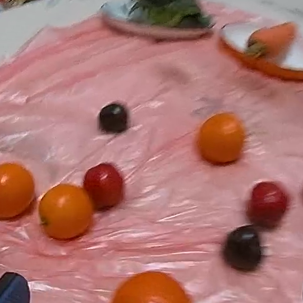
How wide do my fingers need to spread to hold the dark plum @ (242, 246)? Measure in inches. -> 1.1
Camera-to-dark plum @ (242, 246) range? Measure in inches. -> 7.9
